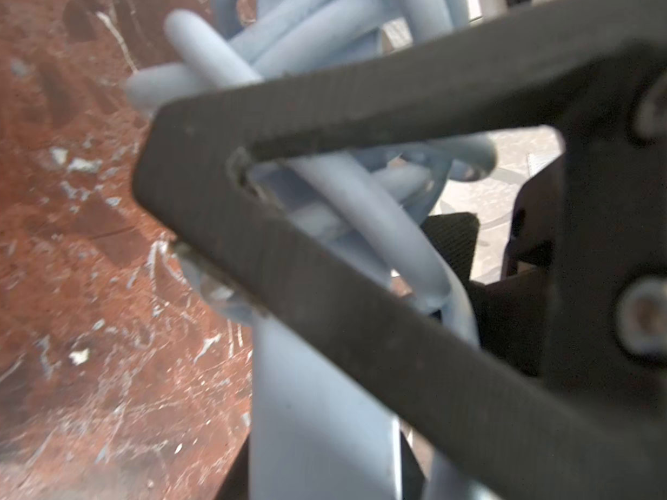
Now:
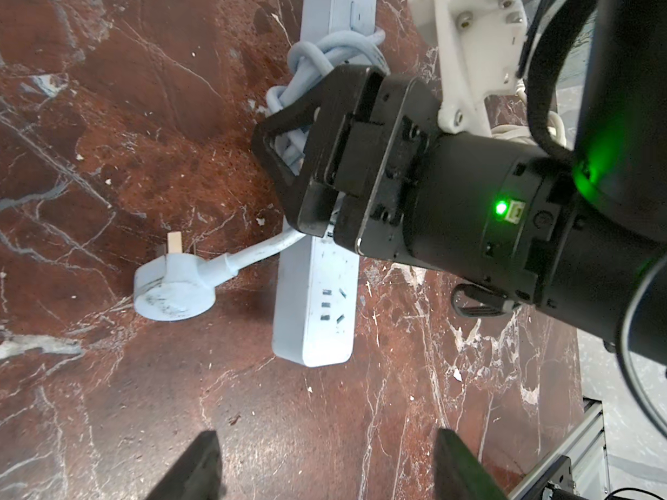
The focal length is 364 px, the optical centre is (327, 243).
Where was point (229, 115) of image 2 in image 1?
[10, 178]
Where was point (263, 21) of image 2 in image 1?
[81, 21]
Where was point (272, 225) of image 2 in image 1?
[103, 356]
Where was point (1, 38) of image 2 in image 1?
out of view
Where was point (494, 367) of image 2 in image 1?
hidden
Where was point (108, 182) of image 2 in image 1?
out of view
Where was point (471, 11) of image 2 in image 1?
moved
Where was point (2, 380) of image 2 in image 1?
out of view
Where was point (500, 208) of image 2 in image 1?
moved
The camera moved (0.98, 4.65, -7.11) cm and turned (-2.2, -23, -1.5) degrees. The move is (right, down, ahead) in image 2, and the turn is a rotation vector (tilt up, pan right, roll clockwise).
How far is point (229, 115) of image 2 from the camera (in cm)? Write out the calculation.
In image 1: (10, 178)
Lens distortion: small, but non-square pixels can throw off triangulation
Depth ≈ 23.0 cm
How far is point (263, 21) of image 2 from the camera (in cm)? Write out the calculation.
In image 1: (81, 21)
Lens distortion: small, but non-square pixels can throw off triangulation
Depth ≈ 25.2 cm
